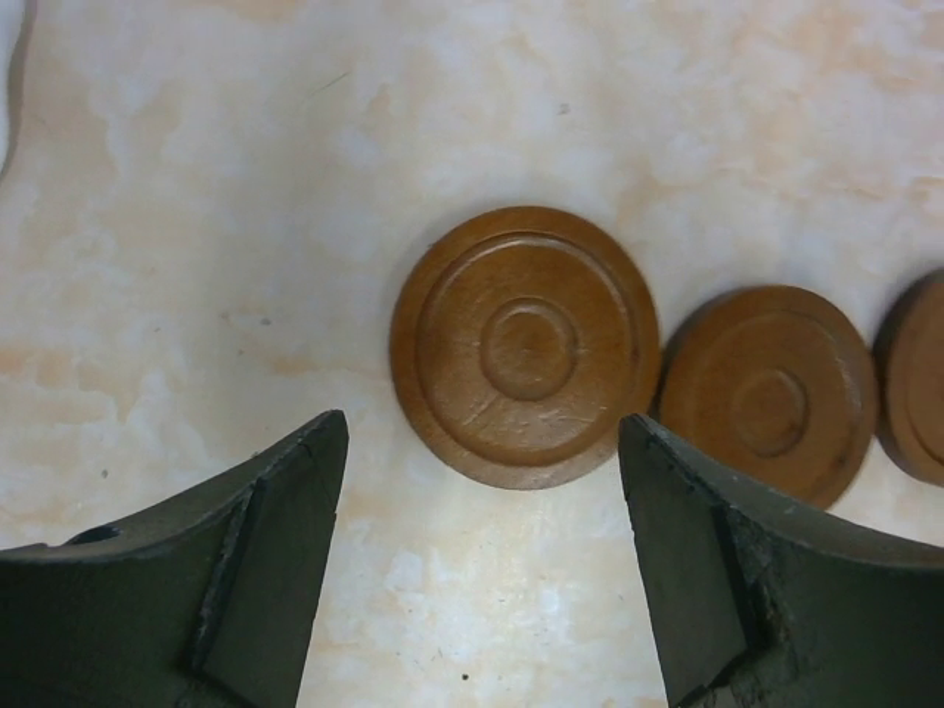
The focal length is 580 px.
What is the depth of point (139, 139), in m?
0.198
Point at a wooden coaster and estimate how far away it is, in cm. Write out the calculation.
Pixel: (525, 331)
Opposite edges: (438, 457), (608, 237)
Size in the image = √((608 − 438)² + (457 − 237)²) = 278 px
Real size ≈ 10.8 cm
Depth = focal length × real size ÷ size in the image = 580 × 10.8 ÷ 278 = 22.5 cm
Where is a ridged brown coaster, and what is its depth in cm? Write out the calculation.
Pixel: (909, 345)
Opposite edges: (909, 289), (909, 472)
Size in the image = 472 − 289 = 183 px
Real size ≈ 8.6 cm
Depth = focal length × real size ÷ size in the image = 580 × 8.6 ÷ 183 = 27.3 cm
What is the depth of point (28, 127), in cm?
19.1
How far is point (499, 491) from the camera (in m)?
0.234
